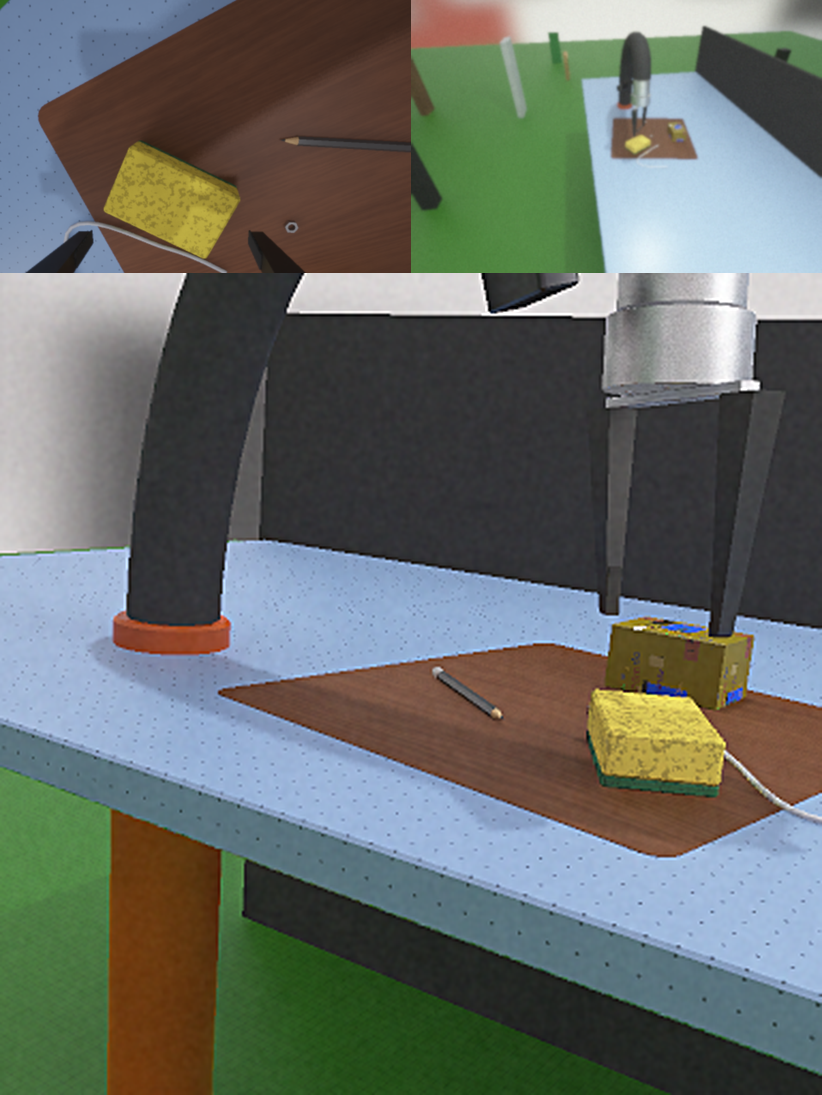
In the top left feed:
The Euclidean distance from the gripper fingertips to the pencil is 17.1 centimetres.
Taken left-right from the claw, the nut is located 10.5 centimetres to the right.
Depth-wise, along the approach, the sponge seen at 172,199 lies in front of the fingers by 4.9 centimetres.
